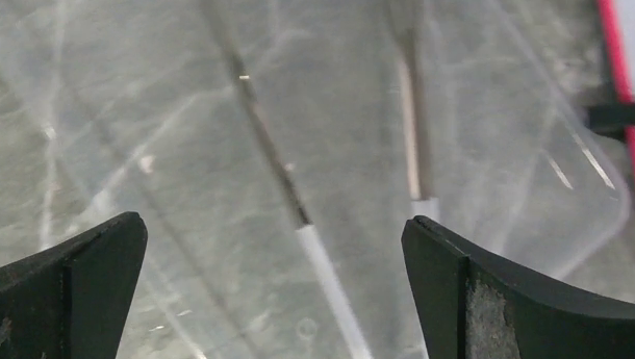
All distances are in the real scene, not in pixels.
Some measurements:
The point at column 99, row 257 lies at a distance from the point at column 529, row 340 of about 9.9 cm.
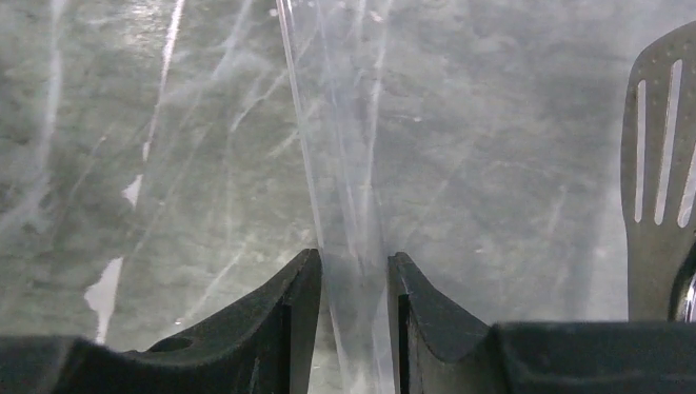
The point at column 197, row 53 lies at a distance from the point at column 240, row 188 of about 4.6 cm.
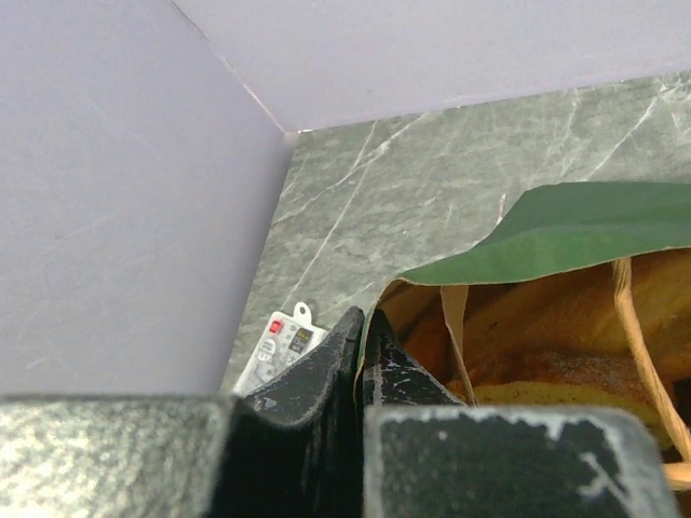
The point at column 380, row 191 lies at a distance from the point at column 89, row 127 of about 28.1 cm.
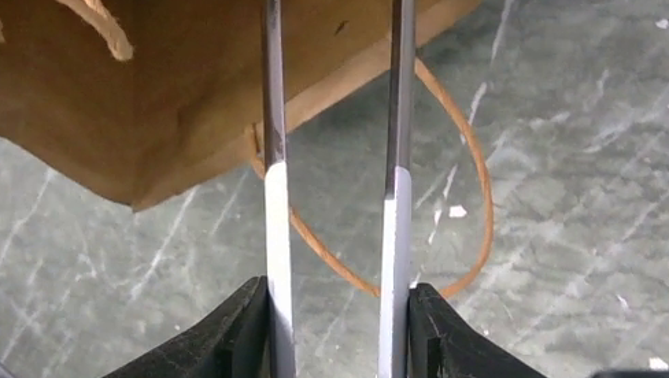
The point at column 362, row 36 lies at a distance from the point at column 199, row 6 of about 12.9 cm.
